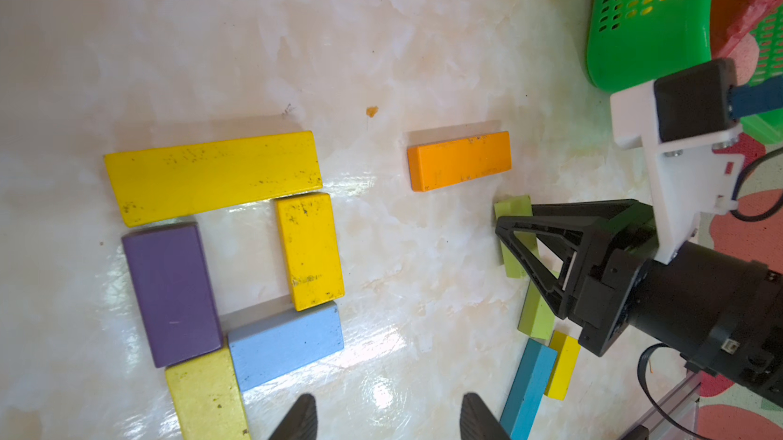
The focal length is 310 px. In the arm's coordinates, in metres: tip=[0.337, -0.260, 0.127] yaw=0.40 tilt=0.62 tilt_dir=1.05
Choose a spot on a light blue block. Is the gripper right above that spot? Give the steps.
Light blue block: at (273, 345)
Going straight down, the gripper lands at: (308, 308)
Offset right in the image ≈ -0.019 m
Offset up in the image ≈ -0.017 m
Image right, in the arm's axes = (cos(yaw), sin(yaw)) = (cos(0.40), sin(0.40)) = (0.921, 0.389)
Image up, in the arm's axes = (-sin(yaw), cos(yaw)) = (-0.389, 0.921)
Move = offset right * image right + offset up * image up = -0.019 * (0.921, 0.389) + (-0.017) * (-0.389, 0.921) = (-0.011, -0.023) m
Target = tip + move = (0.337, -0.260) + (-0.011, -0.023) = (0.326, -0.283) m
Length of the move = sqrt((-0.011)^2 + (-0.023)^2) = 0.025 m
Lined up (within 0.02 m)? 0.025 >= 0.02, so no
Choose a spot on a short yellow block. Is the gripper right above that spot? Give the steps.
Short yellow block: at (305, 211)
Going straight down, the gripper lands at: (308, 308)
Offset right in the image ≈ 0.000 m
Offset up in the image ≈ 0.052 m
Image right, in the arm's axes = (cos(yaw), sin(yaw)) = (cos(0.40), sin(0.40)) = (0.921, 0.389)
Image up, in the arm's axes = (-sin(yaw), cos(yaw)) = (-0.389, 0.921)
Move = offset right * image right + offset up * image up = 0.000 * (0.921, 0.389) + 0.052 * (-0.389, 0.921) = (-0.020, 0.048) m
Target = tip + move = (0.337, -0.260) + (-0.020, 0.048) = (0.317, -0.212) m
Length of the move = sqrt((-0.020)^2 + 0.048^2) = 0.052 m
Lined up (within 0.02 m)? 0.052 >= 0.02, so no
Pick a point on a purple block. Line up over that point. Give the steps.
Purple block: at (165, 252)
Going straight down, the gripper lands at: (308, 308)
Offset right in the image ≈ -0.065 m
Offset up in the image ≈ 0.036 m
Image right, in the arm's axes = (cos(yaw), sin(yaw)) = (cos(0.40), sin(0.40)) = (0.921, 0.389)
Image up, in the arm's axes = (-sin(yaw), cos(yaw)) = (-0.389, 0.921)
Move = offset right * image right + offset up * image up = -0.065 * (0.921, 0.389) + 0.036 * (-0.389, 0.921) = (-0.074, 0.008) m
Target = tip + move = (0.337, -0.260) + (-0.074, 0.008) = (0.263, -0.252) m
Length of the move = sqrt((-0.074)^2 + 0.008^2) = 0.074 m
Lined up already (within 0.02 m)? 0.074 >= 0.02, so no
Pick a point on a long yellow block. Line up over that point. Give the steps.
Long yellow block: at (171, 182)
Going straight down, the gripper lands at: (308, 308)
Offset right in the image ≈ -0.060 m
Offset up in the image ≈ 0.067 m
Image right, in the arm's axes = (cos(yaw), sin(yaw)) = (cos(0.40), sin(0.40)) = (0.921, 0.389)
Image up, in the arm's axes = (-sin(yaw), cos(yaw)) = (-0.389, 0.921)
Move = offset right * image right + offset up * image up = -0.060 * (0.921, 0.389) + 0.067 * (-0.389, 0.921) = (-0.081, 0.038) m
Target = tip + move = (0.337, -0.260) + (-0.081, 0.038) = (0.256, -0.222) m
Length of the move = sqrt((-0.081)^2 + 0.038^2) = 0.089 m
Lined up already (within 0.02 m)? 0.089 >= 0.02, so no
